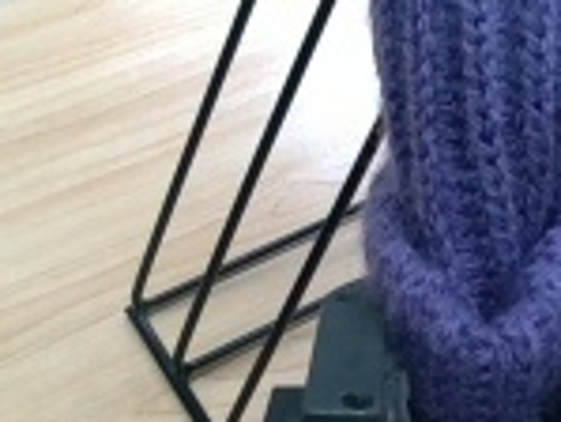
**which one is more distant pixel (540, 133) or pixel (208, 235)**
pixel (208, 235)

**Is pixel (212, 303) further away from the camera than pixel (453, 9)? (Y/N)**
Y

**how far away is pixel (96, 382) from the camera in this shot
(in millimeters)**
261 millimeters

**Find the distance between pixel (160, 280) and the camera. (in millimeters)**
288 millimeters

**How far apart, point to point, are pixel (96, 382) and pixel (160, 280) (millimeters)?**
43 millimeters

